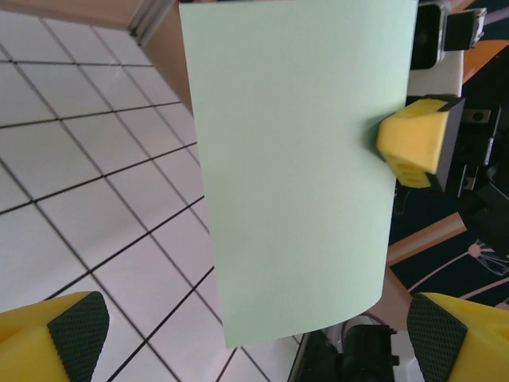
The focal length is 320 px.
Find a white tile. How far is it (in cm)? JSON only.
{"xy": [41, 154], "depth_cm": 38.4}
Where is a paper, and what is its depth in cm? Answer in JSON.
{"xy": [296, 79], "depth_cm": 15.4}
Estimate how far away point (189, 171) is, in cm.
57.5
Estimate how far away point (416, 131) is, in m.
0.17
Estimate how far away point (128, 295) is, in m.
0.37
